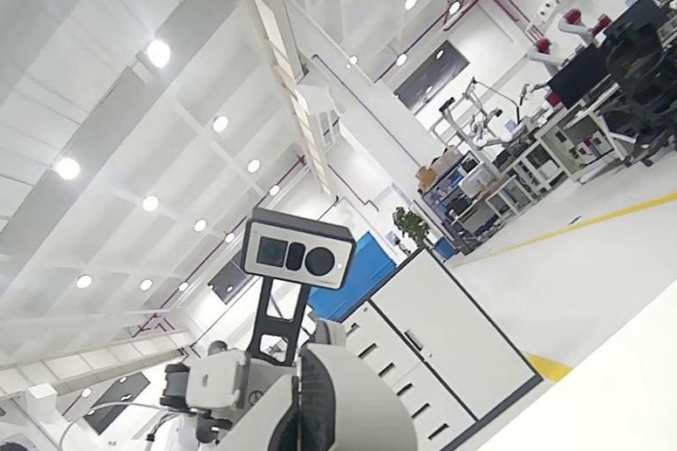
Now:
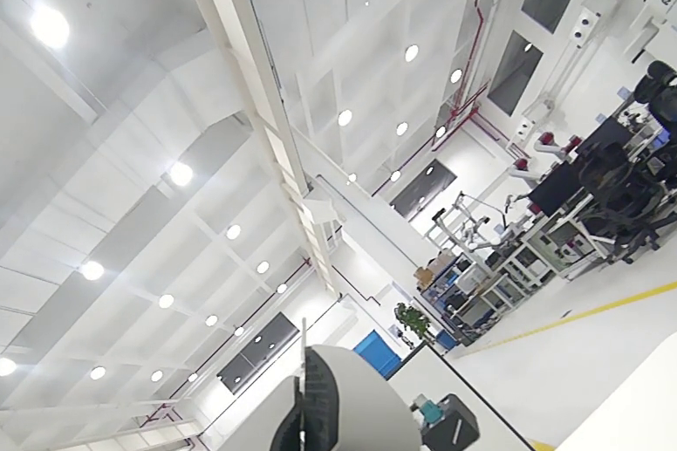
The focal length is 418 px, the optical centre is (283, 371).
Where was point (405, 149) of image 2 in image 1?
[413, 27]
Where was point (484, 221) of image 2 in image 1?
[496, 114]
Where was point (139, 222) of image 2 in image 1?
[114, 112]
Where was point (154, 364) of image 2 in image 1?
[143, 272]
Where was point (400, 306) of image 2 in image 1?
[399, 211]
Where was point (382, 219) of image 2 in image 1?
[384, 110]
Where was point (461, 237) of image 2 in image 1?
[470, 133]
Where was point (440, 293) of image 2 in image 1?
[442, 196]
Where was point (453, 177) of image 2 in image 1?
[465, 62]
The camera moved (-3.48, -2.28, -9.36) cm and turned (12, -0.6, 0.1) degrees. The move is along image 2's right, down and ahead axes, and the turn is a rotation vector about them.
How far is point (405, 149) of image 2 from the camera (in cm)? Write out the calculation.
In image 1: (413, 27)
Lens distortion: too large to triangulate
Estimated depth: about 615.7 cm
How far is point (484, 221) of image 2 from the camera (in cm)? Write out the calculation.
In image 1: (496, 114)
Lens distortion: too large to triangulate
Estimated depth: about 581.8 cm
